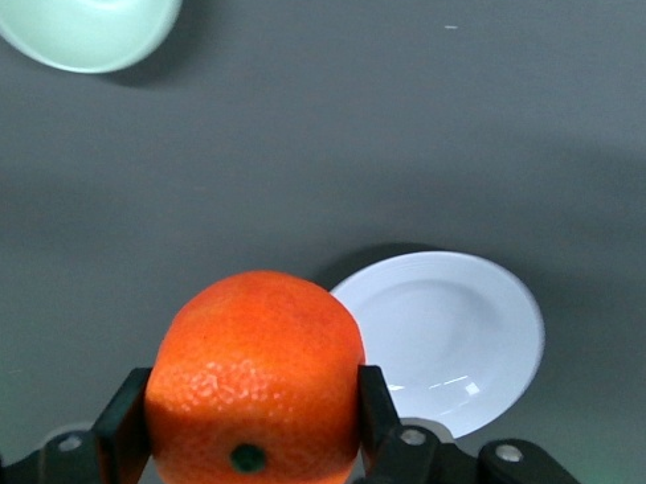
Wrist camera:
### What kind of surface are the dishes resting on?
They are resting on a plain, smooth grey surface.

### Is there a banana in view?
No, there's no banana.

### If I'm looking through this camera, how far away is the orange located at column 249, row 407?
12.9 cm

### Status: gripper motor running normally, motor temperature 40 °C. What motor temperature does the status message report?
The status message reports a motor temperature of 40 °C.

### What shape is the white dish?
Round and shallow

